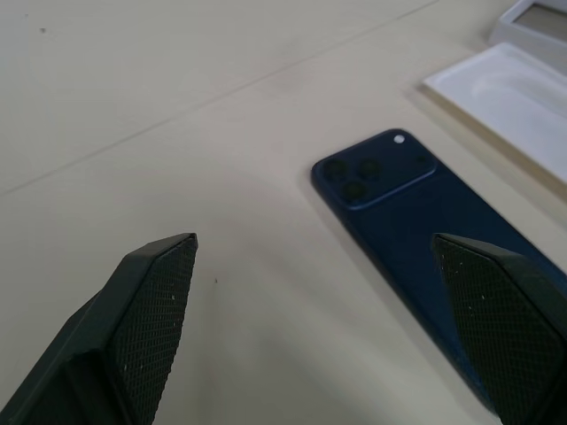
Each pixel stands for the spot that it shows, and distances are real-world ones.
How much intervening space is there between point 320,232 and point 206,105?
0.129 meters

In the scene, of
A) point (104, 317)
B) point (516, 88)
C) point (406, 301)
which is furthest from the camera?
point (516, 88)

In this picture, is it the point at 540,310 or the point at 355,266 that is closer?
the point at 540,310

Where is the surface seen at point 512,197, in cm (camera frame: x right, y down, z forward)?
(13.3, -1.1, 20.2)

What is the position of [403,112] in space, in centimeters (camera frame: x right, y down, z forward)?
(8.3, -7.2, 24.2)

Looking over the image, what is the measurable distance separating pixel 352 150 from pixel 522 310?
0.162 m

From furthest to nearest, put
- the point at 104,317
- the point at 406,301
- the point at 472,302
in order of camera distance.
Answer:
the point at 406,301 → the point at 472,302 → the point at 104,317

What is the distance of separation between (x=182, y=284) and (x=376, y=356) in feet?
0.322

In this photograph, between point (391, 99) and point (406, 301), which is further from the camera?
point (391, 99)

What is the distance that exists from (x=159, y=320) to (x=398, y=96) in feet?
0.774

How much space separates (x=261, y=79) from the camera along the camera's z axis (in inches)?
10.38

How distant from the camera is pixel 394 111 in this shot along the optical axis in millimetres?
243

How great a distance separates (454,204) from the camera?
0.193 metres

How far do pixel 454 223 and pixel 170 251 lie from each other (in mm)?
158

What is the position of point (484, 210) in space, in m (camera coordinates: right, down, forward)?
(0.110, -0.003, 0.191)

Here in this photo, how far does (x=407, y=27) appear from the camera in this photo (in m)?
0.302

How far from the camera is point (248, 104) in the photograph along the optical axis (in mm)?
248

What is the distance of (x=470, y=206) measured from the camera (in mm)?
193

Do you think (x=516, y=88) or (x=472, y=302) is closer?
(x=472, y=302)

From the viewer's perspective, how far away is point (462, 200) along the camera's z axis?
19.5 centimetres

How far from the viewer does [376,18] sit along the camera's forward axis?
31.2 centimetres

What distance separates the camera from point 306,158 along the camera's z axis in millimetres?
218
